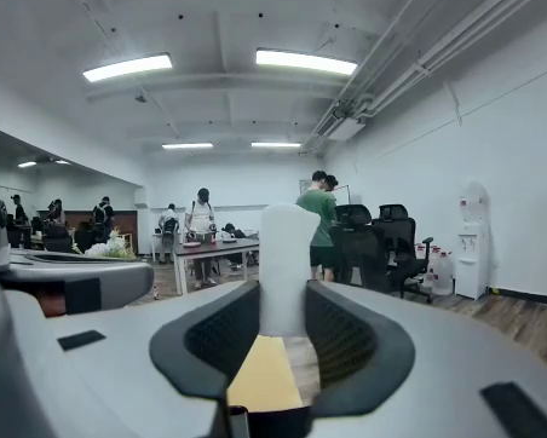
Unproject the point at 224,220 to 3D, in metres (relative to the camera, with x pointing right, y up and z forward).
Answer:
(-1.478, -0.070, 5.512)

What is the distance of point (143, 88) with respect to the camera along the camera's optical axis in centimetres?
232.4

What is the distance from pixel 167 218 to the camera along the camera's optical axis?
14.163 ft

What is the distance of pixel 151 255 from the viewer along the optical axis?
5.225 metres

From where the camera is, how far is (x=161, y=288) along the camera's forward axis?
2.738 metres

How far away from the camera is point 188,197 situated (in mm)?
5334

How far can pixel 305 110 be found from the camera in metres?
3.585

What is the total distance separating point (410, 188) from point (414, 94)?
147.1 cm

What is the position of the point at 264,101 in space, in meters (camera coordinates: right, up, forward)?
(-0.206, 2.347, 3.240)

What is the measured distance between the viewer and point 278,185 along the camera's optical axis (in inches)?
218.41

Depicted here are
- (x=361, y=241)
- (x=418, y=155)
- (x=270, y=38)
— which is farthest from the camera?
(x=418, y=155)

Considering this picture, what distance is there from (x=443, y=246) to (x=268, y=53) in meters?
3.157

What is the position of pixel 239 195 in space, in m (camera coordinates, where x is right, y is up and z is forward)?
(-1.039, 0.696, 5.464)

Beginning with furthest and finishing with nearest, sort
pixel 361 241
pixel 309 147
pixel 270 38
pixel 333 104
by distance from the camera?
1. pixel 309 147
2. pixel 333 104
3. pixel 270 38
4. pixel 361 241

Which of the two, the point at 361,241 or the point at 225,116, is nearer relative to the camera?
the point at 361,241

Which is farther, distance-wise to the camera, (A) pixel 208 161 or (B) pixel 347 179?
(A) pixel 208 161

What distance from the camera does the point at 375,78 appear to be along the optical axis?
2086 millimetres

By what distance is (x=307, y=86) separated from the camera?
8.834 feet

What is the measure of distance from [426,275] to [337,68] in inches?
108.13

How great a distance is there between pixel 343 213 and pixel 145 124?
4.772 m

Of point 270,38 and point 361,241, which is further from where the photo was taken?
point 270,38

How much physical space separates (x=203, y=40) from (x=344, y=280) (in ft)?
11.452

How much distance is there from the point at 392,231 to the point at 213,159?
5161 mm
